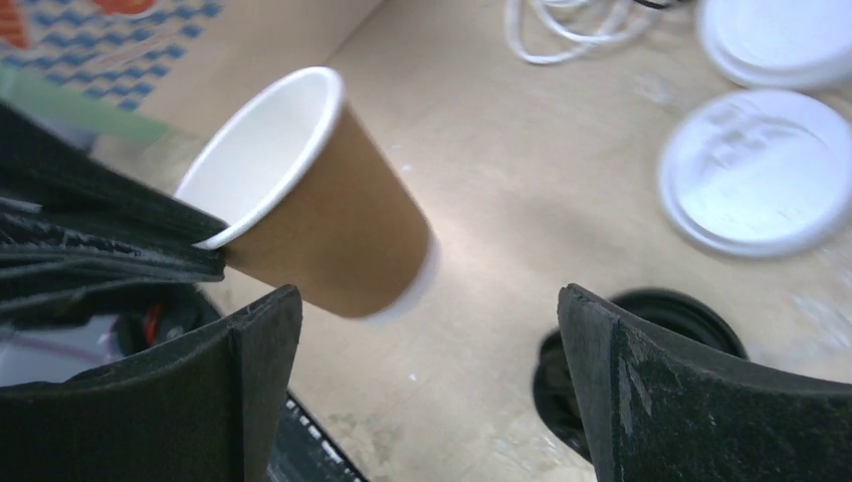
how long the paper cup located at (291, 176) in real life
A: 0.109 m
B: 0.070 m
A
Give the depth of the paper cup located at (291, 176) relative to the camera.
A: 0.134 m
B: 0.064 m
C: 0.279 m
A
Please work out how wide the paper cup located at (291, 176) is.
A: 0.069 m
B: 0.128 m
A
